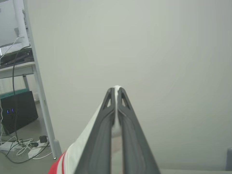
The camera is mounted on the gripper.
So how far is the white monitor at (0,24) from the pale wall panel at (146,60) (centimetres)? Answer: Looks like 105.2 centimetres.
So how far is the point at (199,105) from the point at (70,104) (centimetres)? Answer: Looks like 65.9 centimetres.
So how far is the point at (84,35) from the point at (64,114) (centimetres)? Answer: Looks like 46.9 centimetres.
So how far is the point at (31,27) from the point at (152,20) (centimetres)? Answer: Looks like 62.7 centimetres.
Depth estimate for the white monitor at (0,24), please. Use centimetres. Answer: Estimated at 80.1 centimetres.
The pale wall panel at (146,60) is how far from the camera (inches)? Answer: About 20.4 inches.
